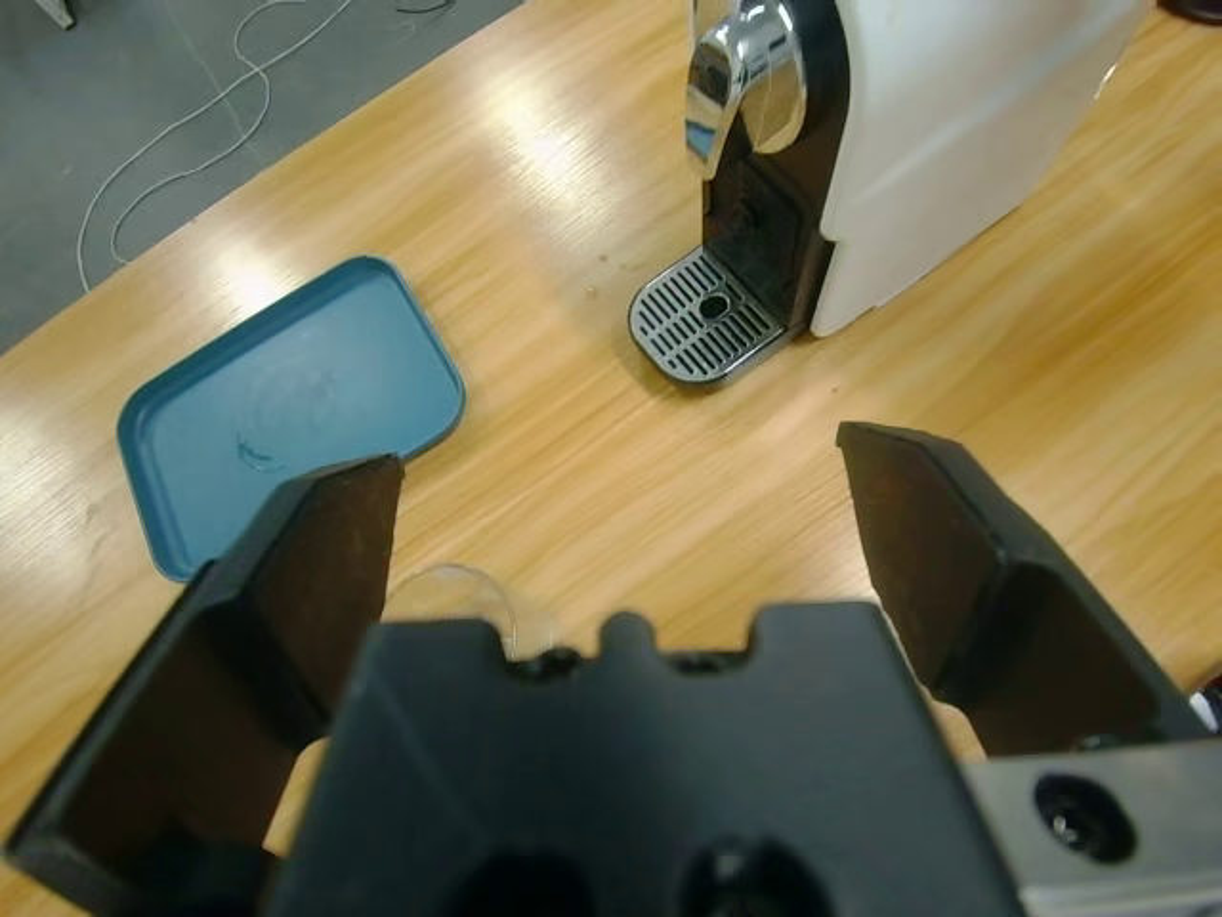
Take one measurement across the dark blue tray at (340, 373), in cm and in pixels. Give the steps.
True size ≈ 24.2 cm
Edges: (132, 492), (432, 329)
Size in the image = √((432 − 132)² + (492 − 329)²) = 341 px
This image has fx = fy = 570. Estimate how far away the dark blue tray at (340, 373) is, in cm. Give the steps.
Distance = focal length × true size / size in the image = 570 × 24.2 / 341 = 40.5 cm
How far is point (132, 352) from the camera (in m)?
0.443
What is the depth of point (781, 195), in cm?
27.1
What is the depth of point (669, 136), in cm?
43.3
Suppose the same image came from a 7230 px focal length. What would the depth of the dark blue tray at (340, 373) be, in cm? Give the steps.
Distance = focal length × true size / size in the image = 7230 × 24.2 / 341 = 513.1 cm
